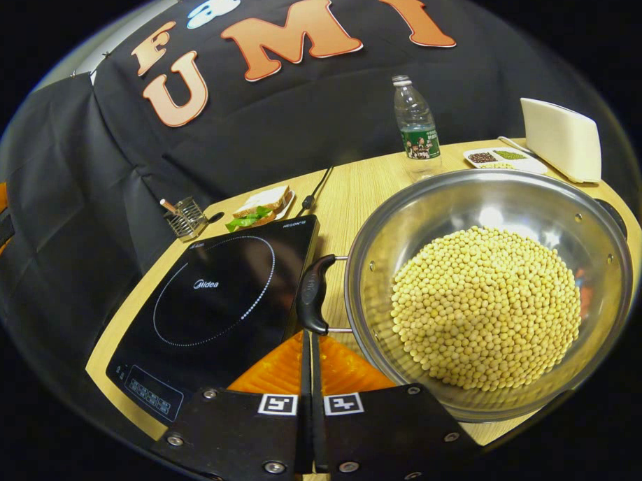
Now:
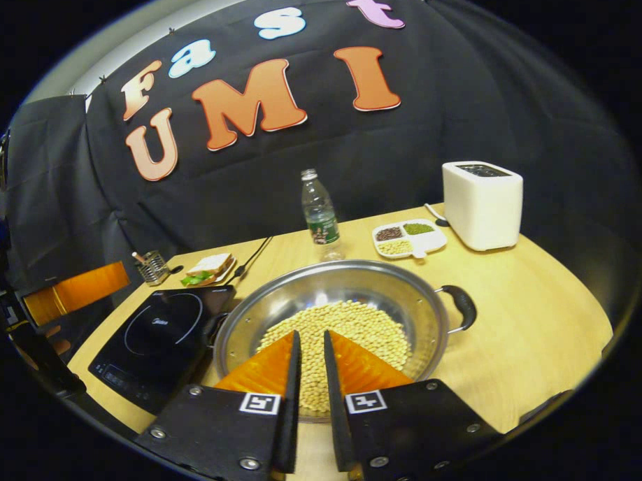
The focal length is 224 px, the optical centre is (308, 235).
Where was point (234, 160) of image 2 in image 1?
[280, 88]
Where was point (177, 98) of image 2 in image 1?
[202, 42]
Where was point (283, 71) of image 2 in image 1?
[326, 7]
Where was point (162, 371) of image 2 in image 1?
[221, 369]
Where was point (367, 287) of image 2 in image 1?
[506, 206]
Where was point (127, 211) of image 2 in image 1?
[151, 166]
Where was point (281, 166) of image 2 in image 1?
[337, 91]
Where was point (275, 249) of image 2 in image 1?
[344, 178]
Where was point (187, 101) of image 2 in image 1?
[215, 42]
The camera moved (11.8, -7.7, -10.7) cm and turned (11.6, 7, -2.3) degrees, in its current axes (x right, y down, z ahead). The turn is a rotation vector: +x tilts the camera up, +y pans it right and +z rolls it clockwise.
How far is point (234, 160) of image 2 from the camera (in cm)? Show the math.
Match in image 1: (280, 88)
Lens distortion: too large to triangulate
Estimated depth: about 68.4 cm
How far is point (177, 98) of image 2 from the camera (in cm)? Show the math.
Match in image 1: (202, 42)
Lens distortion: too large to triangulate
Estimated depth: about 56.4 cm
